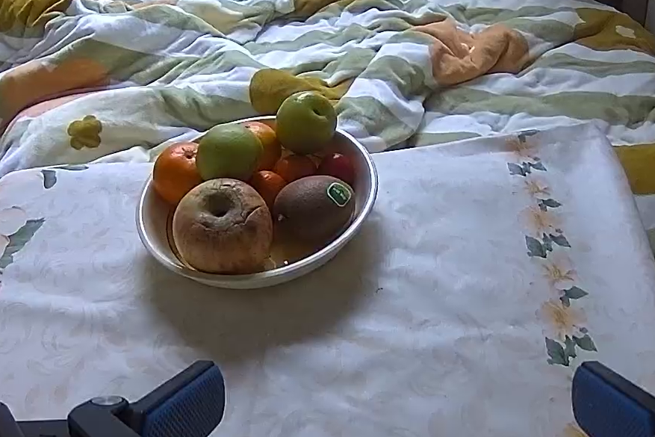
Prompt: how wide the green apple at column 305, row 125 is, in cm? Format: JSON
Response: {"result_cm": 4.9}

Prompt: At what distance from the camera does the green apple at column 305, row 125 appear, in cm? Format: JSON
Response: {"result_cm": 43.9}

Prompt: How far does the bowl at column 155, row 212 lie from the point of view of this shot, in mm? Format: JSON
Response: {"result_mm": 428}

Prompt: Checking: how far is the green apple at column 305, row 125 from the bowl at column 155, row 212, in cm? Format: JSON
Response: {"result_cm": 14.3}

